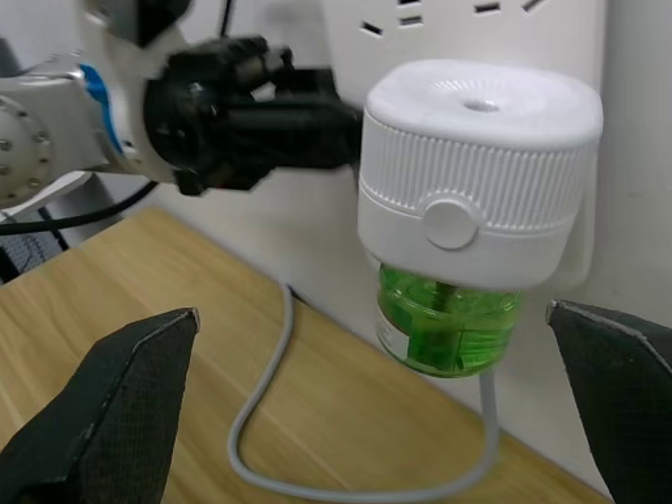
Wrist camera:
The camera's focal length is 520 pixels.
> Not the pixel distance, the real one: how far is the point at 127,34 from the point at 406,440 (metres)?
0.323 metres
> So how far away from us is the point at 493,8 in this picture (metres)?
0.165 metres
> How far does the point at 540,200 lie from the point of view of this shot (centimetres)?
12.2 centimetres
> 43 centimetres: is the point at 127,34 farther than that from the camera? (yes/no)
no
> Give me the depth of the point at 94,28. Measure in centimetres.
19.7 centimetres
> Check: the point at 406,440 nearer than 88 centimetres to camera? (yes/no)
yes
